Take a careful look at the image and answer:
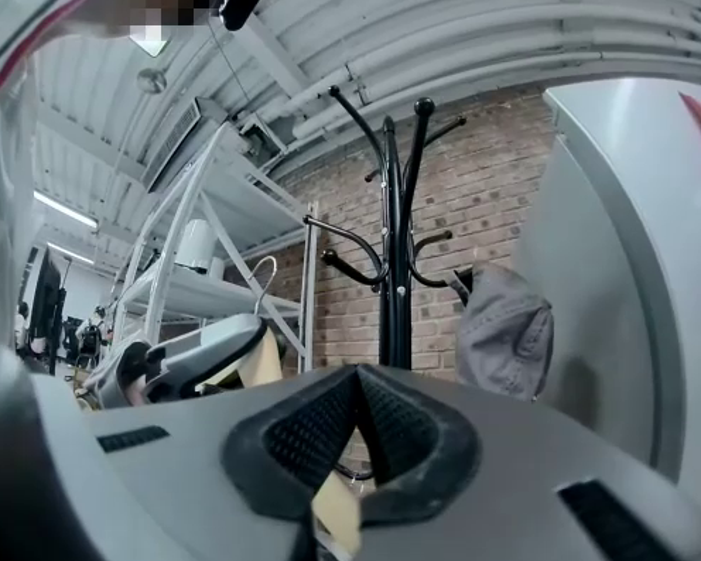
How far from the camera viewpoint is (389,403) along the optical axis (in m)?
0.084

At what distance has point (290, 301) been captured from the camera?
0.930 m

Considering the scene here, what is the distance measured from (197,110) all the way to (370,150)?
1264 millimetres

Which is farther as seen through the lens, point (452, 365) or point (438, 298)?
point (438, 298)

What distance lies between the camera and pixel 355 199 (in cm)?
113.3

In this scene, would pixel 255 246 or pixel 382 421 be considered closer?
pixel 382 421

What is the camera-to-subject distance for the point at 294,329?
1.001 metres

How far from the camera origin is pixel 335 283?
1.048 metres

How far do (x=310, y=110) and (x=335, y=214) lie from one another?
2.718 ft

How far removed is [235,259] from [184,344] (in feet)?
2.041

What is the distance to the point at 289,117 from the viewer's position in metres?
1.284

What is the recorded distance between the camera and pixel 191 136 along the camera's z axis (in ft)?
3.997

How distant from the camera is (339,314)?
0.991m

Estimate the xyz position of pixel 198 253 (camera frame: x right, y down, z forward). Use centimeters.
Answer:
(-61.0, -9.7, 75.2)

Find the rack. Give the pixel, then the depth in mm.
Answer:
[395,259], 333 mm

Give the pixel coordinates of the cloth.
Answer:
(337,516)

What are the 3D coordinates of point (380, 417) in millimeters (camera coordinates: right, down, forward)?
(14, 63, 90)

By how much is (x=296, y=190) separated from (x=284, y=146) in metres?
0.328

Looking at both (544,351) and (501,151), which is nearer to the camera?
(544,351)
